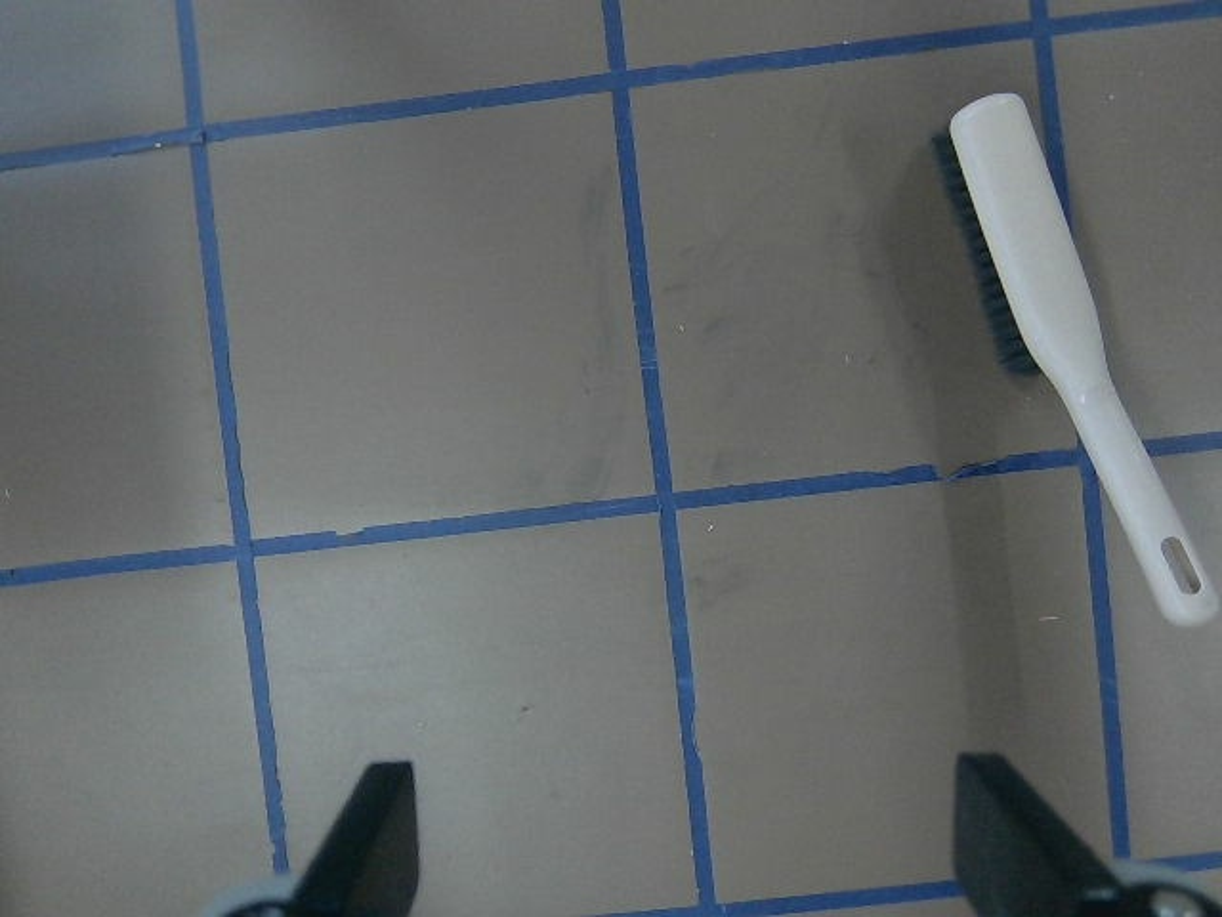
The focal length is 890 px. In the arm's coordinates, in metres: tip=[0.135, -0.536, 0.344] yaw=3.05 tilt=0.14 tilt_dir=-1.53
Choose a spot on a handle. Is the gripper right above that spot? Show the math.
Handle: pixel (1186, 597)
Going straight down, the gripper lands at: (654, 584)
Gap right in the picture ~ 0.244 m
Gap up in the picture ~ -0.001 m
Picture right, in the arm's axes = (cos(yaw), sin(yaw)) = (cos(3.05), sin(3.05)) = (-0.996, 0.091)
Picture up, in the arm's axes = (-sin(yaw), cos(yaw)) = (-0.091, -0.996)
Move = gap right * picture right + gap up * picture up = 0.244 * (-0.996, 0.091) + (-0.001) * (-0.091, -0.996) = (-0.243, 0.023) m
Goal = tip + move = (0.135, -0.536) + (-0.243, 0.023) = (-0.108, -0.513) m
Distance to move = sqrt((-0.243)**2 + 0.023**2) = 0.244 m
Lined up (within 0.02 m)? 0.244 >= 0.02, so no
